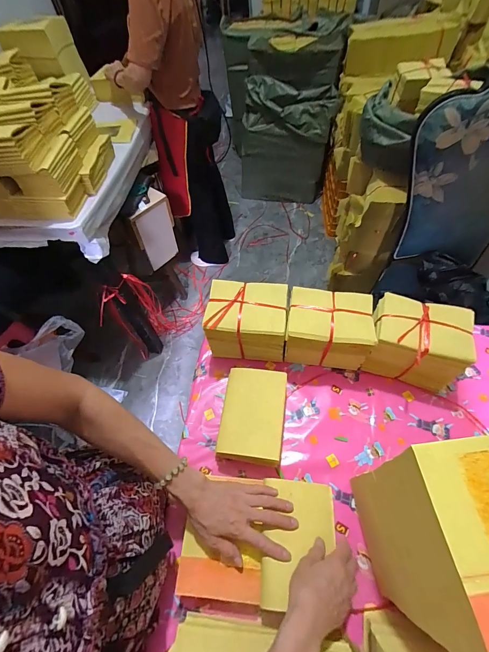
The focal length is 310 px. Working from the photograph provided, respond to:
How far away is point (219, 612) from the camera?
0.480 meters

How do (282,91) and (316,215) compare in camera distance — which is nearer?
(282,91)

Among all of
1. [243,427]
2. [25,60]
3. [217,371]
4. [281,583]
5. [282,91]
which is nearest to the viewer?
[281,583]

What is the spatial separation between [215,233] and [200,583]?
163.2 cm

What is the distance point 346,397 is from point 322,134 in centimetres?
157.6

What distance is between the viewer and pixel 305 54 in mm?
1450

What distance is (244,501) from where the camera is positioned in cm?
47.7

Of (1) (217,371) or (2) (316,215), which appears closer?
(1) (217,371)

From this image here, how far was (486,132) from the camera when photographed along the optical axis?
2.684ft

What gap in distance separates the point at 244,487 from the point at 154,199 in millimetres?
1131

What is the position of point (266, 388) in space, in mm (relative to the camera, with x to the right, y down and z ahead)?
(43, 120, 593)

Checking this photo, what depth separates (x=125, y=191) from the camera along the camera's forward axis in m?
1.200

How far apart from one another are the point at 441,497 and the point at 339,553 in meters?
0.219

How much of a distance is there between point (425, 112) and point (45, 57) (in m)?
1.444

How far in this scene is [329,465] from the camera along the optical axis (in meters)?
0.580

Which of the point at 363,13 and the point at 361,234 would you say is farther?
the point at 363,13

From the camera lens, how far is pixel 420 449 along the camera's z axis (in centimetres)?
29.7

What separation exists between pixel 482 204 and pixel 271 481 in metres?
1.061

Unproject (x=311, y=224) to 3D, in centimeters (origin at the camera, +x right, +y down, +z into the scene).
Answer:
(44.0, -66.9, 198.5)

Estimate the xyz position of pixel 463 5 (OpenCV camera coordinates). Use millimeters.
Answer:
(1023, -1498, 1389)

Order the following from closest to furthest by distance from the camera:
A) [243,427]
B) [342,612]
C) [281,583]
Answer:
1. [342,612]
2. [281,583]
3. [243,427]

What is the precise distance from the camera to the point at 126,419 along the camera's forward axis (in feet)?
1.376

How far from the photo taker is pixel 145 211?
3.992 feet
